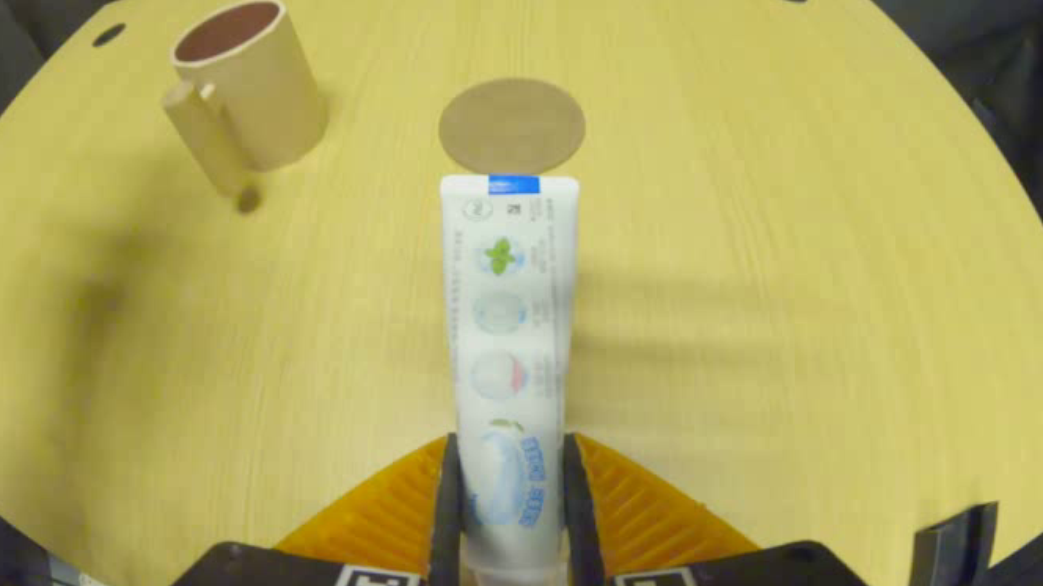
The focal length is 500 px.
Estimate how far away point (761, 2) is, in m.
0.427
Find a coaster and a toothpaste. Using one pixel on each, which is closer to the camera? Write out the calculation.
Coaster: pixel (512, 124), depth ≈ 31.5 cm
Toothpaste: pixel (508, 336), depth ≈ 11.6 cm
Depths: 11.6 < 31.5
Answer: toothpaste
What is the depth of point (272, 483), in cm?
18.2
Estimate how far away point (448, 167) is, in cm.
29.4
